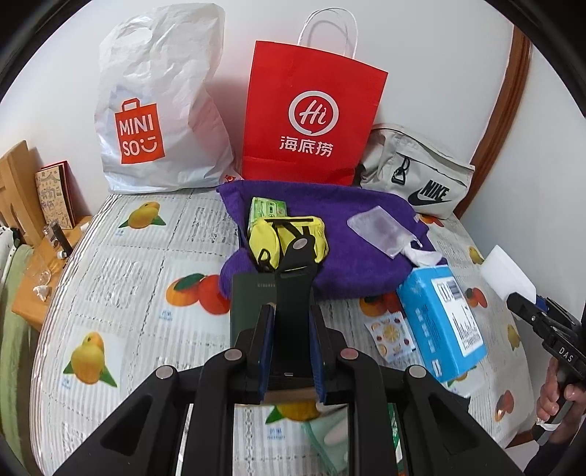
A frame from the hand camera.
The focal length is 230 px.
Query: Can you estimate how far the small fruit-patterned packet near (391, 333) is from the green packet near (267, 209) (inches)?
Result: around 9.7 inches
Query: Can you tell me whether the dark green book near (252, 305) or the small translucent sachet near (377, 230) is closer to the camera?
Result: the dark green book
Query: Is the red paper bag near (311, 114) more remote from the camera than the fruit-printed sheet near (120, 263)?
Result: yes
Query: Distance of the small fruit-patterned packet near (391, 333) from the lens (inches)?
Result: around 10.3 inches
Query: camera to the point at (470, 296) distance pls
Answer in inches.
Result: around 13.2 inches
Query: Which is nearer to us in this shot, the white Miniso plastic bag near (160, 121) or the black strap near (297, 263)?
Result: the black strap
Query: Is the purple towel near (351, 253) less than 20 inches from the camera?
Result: yes
